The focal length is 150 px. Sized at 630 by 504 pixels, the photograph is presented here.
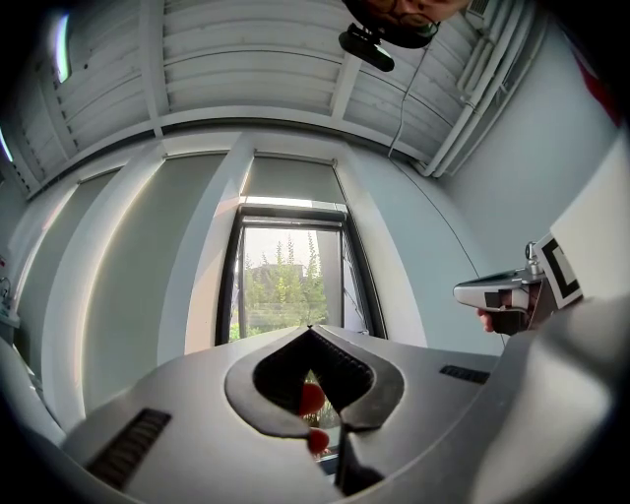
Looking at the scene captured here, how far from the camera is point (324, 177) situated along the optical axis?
1.184 meters

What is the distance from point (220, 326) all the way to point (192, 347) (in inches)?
9.27

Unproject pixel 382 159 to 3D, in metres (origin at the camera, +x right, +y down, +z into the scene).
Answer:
(0.686, -0.923, 1.278)

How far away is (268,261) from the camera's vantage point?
94.5 cm

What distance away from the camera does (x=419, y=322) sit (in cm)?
45.8

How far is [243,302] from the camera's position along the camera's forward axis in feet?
2.798

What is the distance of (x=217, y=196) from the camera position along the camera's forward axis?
0.540 meters

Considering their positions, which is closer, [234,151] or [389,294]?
[389,294]

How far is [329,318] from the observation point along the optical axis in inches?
39.21

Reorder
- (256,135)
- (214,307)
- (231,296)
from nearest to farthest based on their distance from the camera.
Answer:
(214,307), (231,296), (256,135)

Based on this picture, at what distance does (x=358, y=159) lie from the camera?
3.544 feet

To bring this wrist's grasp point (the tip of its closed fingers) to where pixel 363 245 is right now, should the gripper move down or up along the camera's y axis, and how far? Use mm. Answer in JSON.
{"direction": "up", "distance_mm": 91}

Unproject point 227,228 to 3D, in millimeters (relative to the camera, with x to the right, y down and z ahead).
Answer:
(-435, -116, 688)

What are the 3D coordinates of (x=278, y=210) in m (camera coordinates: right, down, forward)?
(-0.224, -0.261, 0.898)

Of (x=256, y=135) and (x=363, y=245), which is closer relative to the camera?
(x=363, y=245)

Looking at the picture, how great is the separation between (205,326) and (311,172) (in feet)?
4.123

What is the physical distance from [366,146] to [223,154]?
1.469 meters

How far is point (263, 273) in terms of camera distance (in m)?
0.926

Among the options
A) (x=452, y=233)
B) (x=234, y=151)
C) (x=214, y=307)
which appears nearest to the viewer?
(x=214, y=307)

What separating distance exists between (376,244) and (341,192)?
56.9cm

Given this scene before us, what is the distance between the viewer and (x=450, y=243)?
791 millimetres

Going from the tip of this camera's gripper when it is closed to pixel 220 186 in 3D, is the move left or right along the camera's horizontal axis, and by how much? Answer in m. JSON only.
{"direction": "left", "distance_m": 0.430}

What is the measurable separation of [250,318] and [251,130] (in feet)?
4.873

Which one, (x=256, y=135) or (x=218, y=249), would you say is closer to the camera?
(x=218, y=249)

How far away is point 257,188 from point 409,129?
178.8 cm

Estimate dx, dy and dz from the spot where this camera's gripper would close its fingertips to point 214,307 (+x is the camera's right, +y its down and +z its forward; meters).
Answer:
(-0.404, 0.169, 0.397)

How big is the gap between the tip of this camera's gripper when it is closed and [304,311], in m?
0.920
